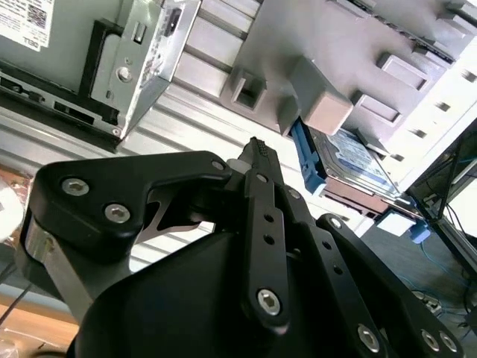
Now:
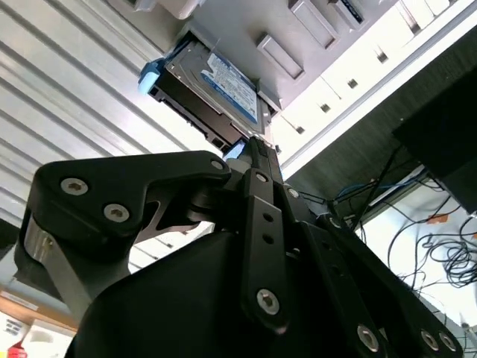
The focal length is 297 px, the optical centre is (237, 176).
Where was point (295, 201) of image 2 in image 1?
on the gripper
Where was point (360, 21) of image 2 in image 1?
[450, 62]
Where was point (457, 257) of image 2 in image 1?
out of view
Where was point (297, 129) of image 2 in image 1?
[395, 157]
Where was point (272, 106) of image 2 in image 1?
[380, 152]
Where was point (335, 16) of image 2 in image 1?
[423, 62]
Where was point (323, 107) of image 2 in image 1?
[418, 133]
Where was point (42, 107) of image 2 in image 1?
hidden
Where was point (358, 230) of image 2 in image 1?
[445, 209]
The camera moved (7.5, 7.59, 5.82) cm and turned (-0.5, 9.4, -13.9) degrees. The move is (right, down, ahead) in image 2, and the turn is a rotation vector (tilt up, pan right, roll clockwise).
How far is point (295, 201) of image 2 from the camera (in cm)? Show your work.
In image 1: it moves with the camera, so can't triangulate
Depth by eye ≈ 12.3 cm
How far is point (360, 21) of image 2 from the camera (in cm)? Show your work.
In image 1: (450, 62)
Lens distortion: small
Without the rotation = (450, 62) rotated by (0.5, -9.4, 13.9) degrees = (403, 114)
Disparity in y = 114 - 21 = 93 px
Pixels from centre = 114 - 176 = -62 px
Depth = (focal length × move down - pixels from centre × move ahead) / disparity = (297 × 7.59 - (-62) × 5.82) / 93 = (2254.23 - (-360.84)) / 93 = 2615.07 / 93 = 28.1 cm
